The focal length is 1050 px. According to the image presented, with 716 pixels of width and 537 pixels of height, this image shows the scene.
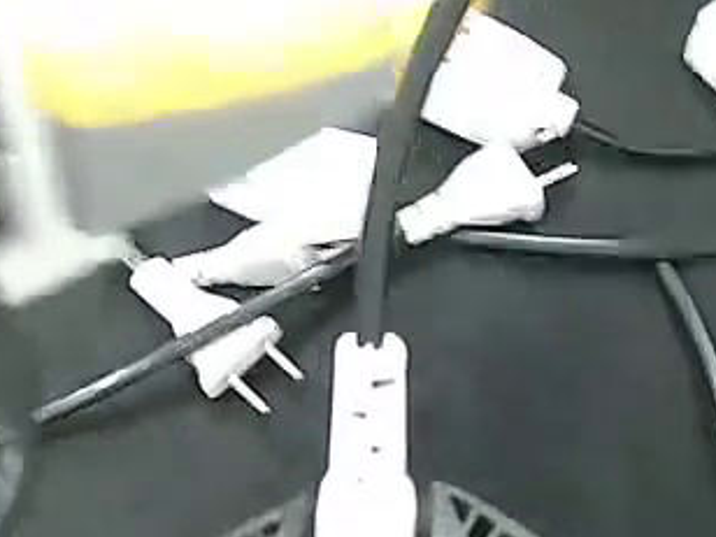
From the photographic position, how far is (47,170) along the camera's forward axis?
12.8 centimetres

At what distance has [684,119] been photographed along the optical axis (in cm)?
30.7

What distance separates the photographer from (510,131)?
294 millimetres

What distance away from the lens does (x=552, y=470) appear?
0.263m

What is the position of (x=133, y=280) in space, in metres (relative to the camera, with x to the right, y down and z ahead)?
(-0.060, 0.003, 0.286)

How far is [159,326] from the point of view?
286mm

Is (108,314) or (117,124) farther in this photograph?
(108,314)

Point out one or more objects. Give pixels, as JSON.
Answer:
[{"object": "white two-prong plug", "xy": [366, 424]}]

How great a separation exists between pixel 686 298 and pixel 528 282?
42 millimetres

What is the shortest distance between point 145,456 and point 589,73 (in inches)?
6.62

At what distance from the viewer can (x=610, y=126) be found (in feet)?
1.006

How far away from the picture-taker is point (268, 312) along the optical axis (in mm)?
286

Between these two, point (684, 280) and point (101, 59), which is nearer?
point (101, 59)

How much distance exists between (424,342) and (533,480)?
47 millimetres

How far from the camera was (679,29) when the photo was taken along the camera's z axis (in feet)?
1.051

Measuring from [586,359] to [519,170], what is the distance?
2.13 inches

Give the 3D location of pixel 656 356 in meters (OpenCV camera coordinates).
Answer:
(0.079, 0.023, 0.276)

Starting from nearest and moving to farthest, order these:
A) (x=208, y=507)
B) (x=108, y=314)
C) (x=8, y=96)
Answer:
(x=8, y=96) < (x=208, y=507) < (x=108, y=314)
